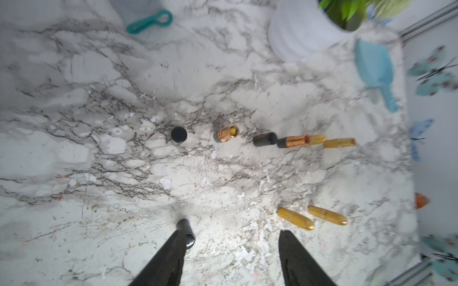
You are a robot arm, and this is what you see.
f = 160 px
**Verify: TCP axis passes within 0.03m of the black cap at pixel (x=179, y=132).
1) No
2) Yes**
1

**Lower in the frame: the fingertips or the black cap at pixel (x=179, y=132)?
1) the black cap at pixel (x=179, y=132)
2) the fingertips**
2

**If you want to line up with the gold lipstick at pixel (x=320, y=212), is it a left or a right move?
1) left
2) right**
2

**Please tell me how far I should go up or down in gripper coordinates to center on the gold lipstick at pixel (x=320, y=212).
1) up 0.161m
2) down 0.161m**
2

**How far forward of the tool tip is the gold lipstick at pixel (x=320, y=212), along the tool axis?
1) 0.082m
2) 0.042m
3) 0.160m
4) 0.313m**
3

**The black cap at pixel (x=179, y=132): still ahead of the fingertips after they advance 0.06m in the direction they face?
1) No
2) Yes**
2

